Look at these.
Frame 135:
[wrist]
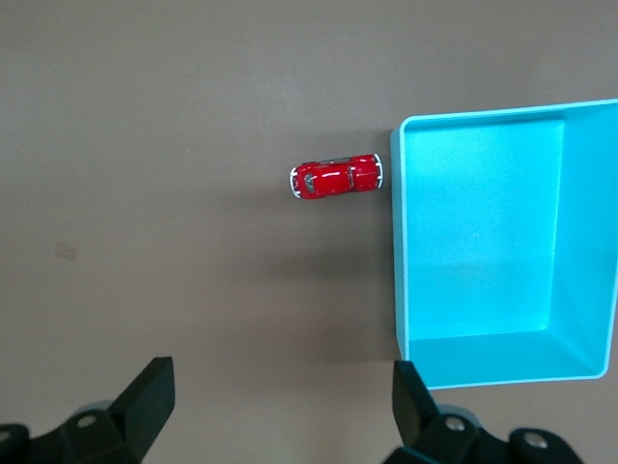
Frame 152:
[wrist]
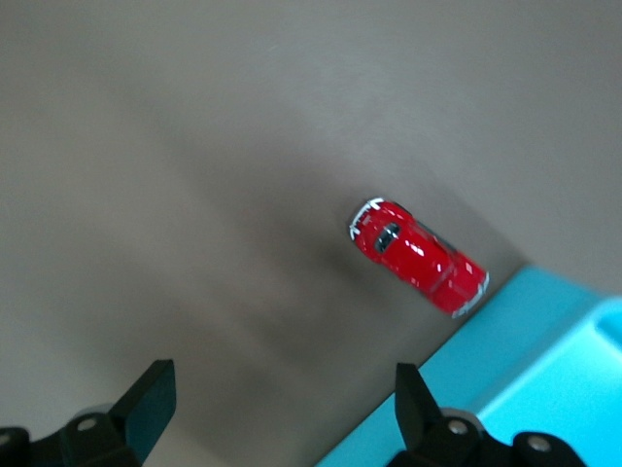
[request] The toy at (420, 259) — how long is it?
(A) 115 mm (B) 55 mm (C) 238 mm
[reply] (A)
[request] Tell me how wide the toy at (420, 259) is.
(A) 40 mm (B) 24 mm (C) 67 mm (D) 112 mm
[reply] (A)
